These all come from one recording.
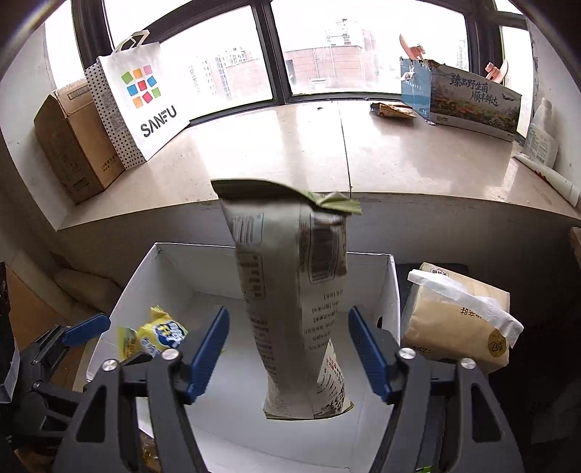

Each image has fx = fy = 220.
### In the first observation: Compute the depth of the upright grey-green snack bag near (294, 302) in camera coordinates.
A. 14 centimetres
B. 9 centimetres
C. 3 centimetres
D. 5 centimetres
B.

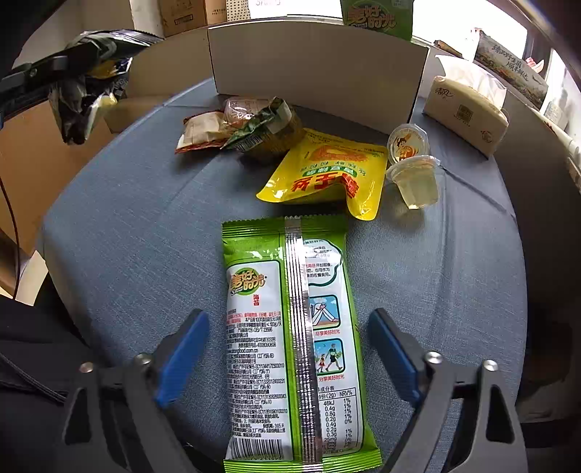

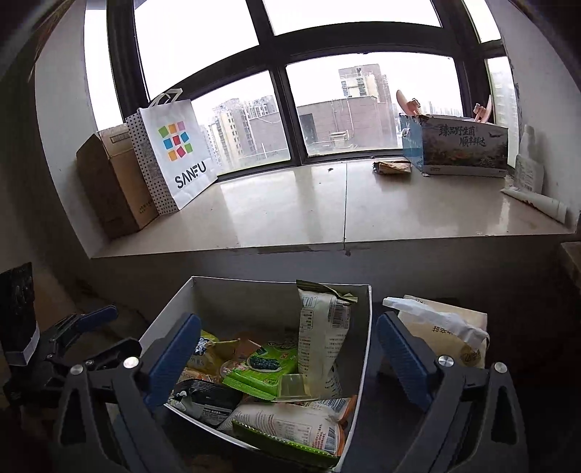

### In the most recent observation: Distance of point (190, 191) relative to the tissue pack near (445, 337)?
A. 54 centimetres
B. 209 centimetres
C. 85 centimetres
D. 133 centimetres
C.

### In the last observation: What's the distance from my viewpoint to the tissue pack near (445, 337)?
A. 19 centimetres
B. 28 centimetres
A.

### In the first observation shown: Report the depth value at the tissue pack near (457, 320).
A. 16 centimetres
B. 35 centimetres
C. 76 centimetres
A.

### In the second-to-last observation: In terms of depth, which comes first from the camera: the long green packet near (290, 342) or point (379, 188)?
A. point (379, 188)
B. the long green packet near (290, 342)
B.

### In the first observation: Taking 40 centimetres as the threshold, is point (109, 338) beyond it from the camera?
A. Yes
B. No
B.

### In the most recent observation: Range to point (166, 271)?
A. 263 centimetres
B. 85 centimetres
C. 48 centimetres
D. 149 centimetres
C.

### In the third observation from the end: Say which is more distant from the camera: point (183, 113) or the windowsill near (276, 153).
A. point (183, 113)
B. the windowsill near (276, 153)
A.

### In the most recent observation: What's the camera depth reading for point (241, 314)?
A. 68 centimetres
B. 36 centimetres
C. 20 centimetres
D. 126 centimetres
B.

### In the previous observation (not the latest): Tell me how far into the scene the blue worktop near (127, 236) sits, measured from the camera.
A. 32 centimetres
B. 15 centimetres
B.

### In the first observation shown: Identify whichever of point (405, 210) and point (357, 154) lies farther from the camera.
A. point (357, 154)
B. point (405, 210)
A.

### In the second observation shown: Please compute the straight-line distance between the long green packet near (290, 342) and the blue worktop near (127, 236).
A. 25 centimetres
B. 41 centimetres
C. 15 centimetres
C.

